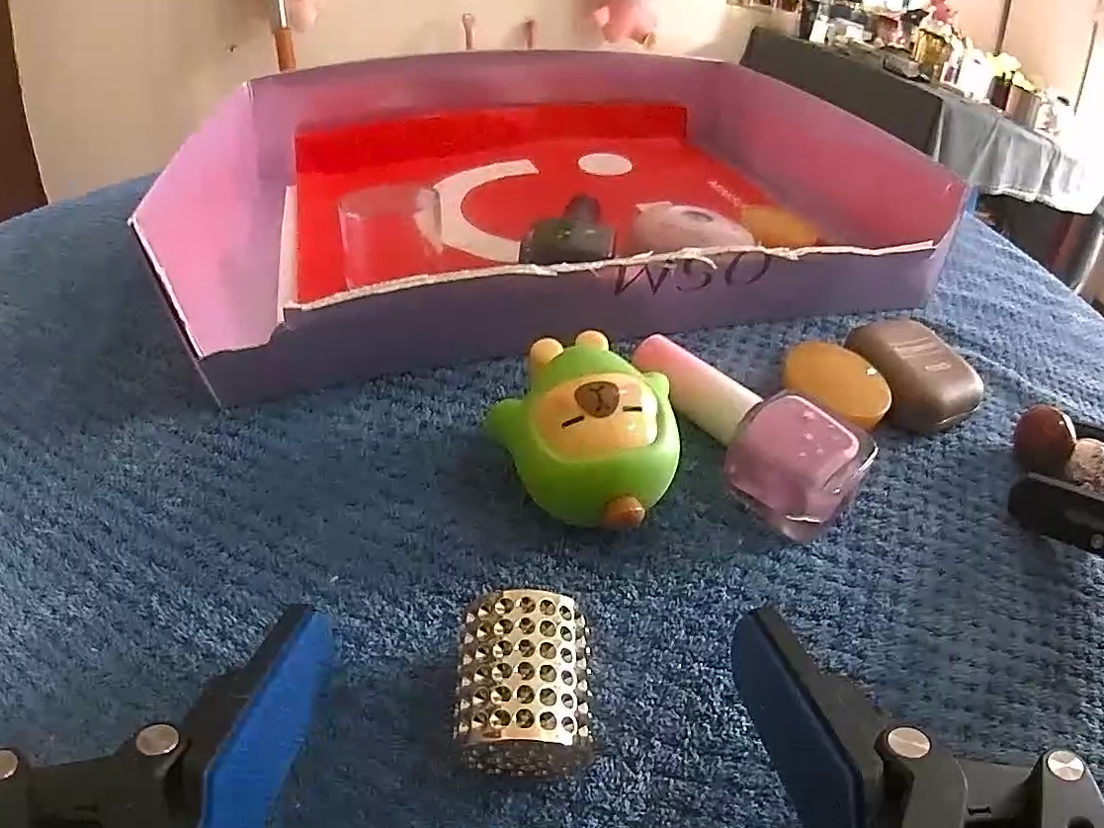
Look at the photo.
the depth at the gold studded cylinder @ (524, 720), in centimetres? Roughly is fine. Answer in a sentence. In this image, the depth of the gold studded cylinder @ (524, 720) is roughly 9 cm.
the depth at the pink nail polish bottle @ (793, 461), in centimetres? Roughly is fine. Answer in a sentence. In this image, the depth of the pink nail polish bottle @ (793, 461) is roughly 14 cm.
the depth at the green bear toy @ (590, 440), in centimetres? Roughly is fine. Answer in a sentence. In this image, the depth of the green bear toy @ (590, 440) is roughly 13 cm.
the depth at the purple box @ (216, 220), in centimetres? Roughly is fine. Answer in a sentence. In this image, the depth of the purple box @ (216, 220) is roughly 20 cm.
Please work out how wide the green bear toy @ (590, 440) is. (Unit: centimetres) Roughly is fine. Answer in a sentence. The span of the green bear toy @ (590, 440) from edge to edge is 4 cm.
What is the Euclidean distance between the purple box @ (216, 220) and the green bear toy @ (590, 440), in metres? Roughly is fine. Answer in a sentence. The direct distance between the purple box @ (216, 220) and the green bear toy @ (590, 440) works out to 0.17 m.
